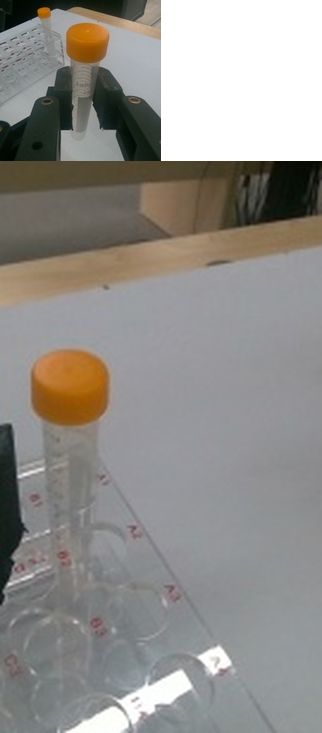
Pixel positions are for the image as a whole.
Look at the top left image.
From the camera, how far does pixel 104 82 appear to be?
0.269 feet

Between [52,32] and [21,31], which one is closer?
[52,32]

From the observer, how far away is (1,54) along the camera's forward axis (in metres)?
0.241

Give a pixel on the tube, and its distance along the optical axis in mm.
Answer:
(84,64), 74 mm

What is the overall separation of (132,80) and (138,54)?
3.45 inches

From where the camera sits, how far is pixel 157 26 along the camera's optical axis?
1866 millimetres

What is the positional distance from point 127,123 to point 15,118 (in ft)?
0.691

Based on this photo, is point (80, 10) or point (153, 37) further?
point (80, 10)

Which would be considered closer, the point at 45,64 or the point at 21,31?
the point at 45,64

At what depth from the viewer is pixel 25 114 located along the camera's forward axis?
23.6cm

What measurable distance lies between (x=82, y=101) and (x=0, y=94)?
21.0cm

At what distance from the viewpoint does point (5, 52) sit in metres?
0.244

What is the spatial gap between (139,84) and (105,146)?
0.441 feet

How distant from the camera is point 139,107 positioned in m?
0.070

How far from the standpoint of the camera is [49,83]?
0.284 meters

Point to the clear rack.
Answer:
(10, 67)

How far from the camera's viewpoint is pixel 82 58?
2.69 inches

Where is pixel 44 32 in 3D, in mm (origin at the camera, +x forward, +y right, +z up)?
(260, -65, 87)

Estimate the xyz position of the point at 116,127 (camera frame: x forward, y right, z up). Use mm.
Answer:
(83, 20, -26)
